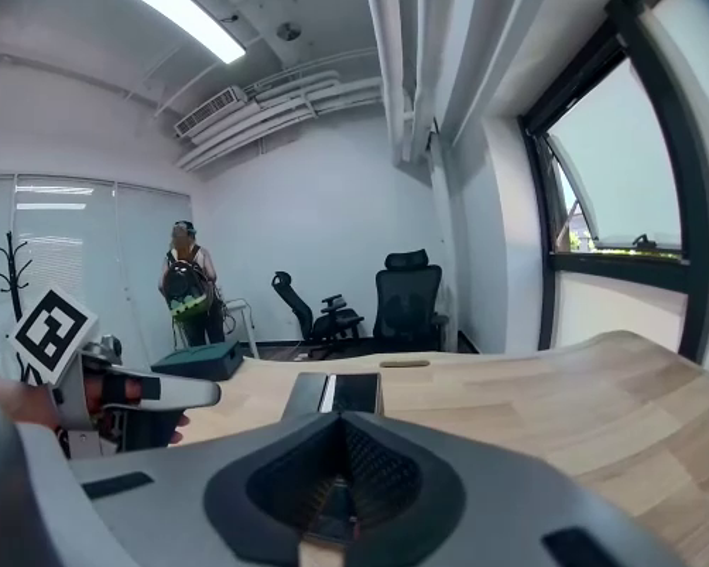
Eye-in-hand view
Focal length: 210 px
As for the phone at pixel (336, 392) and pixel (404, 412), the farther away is pixel (404, 412).
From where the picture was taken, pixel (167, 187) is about 205 cm away.
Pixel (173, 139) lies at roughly 205 cm from the camera.
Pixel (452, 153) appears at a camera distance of 174 cm.
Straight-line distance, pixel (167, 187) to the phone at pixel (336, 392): 325 cm.
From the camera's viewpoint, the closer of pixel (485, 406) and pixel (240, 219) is pixel (485, 406).
